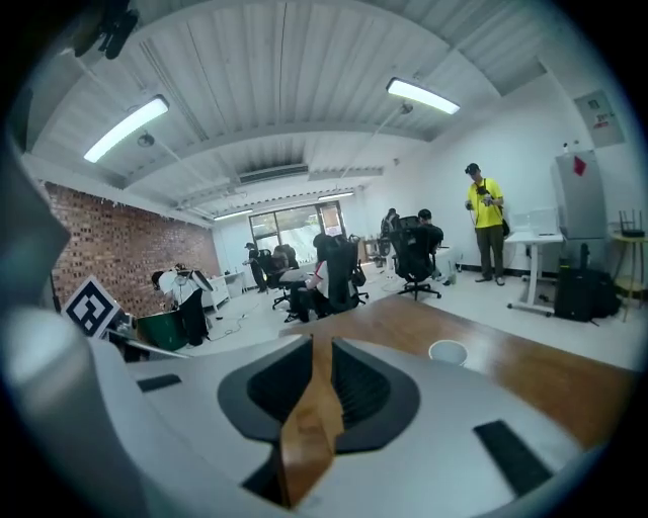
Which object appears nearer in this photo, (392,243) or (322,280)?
(322,280)

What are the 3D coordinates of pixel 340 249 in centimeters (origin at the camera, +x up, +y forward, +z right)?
(7.0, 143.5, 16.7)

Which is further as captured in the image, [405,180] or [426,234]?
[405,180]

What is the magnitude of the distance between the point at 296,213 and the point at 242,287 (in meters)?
2.93

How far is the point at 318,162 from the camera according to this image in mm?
3279

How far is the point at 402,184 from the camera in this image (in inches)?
142.09

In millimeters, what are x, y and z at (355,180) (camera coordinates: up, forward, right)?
(2453, 4567, 1057)

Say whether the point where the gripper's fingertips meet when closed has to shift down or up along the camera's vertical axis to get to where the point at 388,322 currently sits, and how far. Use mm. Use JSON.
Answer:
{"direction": "down", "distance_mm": 189}

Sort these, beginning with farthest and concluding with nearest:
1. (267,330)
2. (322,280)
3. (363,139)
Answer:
(363,139), (267,330), (322,280)

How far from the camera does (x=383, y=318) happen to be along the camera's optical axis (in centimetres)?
55.0

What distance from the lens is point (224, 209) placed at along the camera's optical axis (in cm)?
428.8

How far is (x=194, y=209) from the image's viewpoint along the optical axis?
131.62 inches

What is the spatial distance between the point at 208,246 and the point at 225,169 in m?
2.80

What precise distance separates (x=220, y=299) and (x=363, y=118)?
5.06m

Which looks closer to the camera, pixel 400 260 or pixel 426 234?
pixel 426 234

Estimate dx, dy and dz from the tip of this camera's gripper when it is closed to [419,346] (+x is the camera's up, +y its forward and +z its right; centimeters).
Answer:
(-19.7, 24.2, 27.6)

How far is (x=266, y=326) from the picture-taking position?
221.5cm

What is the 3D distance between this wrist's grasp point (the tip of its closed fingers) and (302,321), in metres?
2.28

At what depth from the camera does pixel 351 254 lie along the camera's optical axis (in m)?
1.56

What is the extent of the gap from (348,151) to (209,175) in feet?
9.88

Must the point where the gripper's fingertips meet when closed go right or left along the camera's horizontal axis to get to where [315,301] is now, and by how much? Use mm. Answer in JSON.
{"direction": "left", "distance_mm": 73}

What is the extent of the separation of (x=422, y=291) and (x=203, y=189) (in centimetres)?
491.3

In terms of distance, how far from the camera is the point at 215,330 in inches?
88.66

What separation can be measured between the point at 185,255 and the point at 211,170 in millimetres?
2170

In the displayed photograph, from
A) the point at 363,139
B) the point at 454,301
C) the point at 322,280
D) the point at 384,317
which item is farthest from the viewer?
the point at 363,139

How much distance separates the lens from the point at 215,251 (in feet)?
14.98

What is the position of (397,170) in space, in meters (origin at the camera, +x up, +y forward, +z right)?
(2.383, 3.652, 2.049)
